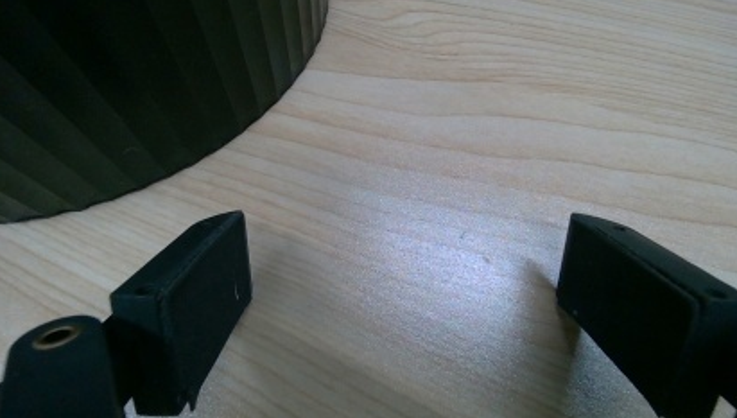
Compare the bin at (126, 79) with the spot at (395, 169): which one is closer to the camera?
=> bin at (126, 79)
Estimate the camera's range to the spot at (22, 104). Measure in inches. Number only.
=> 3.1
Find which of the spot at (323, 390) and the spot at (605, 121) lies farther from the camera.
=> spot at (605, 121)
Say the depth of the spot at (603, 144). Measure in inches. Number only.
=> 4.8
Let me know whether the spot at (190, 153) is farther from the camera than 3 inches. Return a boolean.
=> True
